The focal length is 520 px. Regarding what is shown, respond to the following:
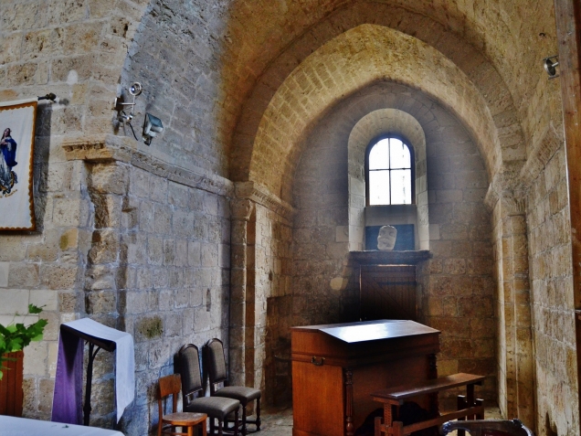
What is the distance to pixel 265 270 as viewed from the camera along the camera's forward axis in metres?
6.81

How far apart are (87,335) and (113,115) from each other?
6.20 ft

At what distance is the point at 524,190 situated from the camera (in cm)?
528

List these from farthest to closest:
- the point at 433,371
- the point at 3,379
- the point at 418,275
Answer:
the point at 418,275 > the point at 433,371 > the point at 3,379

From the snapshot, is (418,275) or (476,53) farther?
(418,275)

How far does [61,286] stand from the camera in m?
4.08

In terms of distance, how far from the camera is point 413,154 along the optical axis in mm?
8258

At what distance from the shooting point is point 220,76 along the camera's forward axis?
18.9 ft

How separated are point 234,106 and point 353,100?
2408mm

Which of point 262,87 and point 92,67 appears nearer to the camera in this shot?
point 92,67

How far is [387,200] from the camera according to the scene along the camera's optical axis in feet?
27.4

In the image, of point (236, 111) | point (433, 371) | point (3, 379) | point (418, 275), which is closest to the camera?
point (3, 379)

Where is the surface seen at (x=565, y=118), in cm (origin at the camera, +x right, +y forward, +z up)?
(117, 221, 42)

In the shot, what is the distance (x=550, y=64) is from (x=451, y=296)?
4453mm

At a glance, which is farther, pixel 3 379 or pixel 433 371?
pixel 433 371

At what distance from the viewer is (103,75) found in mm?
4292

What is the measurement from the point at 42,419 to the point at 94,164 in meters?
2.00

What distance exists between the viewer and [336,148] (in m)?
8.03

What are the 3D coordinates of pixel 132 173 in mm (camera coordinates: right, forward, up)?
(-1345, 4466, 380)

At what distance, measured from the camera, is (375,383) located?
456 centimetres

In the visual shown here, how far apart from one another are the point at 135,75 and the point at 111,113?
0.46 meters

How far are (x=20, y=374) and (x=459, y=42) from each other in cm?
527

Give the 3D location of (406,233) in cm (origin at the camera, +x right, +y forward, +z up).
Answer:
(180, 806, -24)
